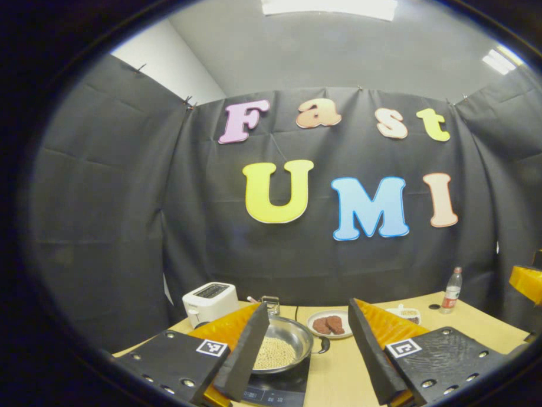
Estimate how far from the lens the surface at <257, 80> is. 201.6 cm
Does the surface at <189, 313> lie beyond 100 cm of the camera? No
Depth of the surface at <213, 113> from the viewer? 111.3 cm
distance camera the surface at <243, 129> 103.3 cm
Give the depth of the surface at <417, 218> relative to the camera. 71.9 cm
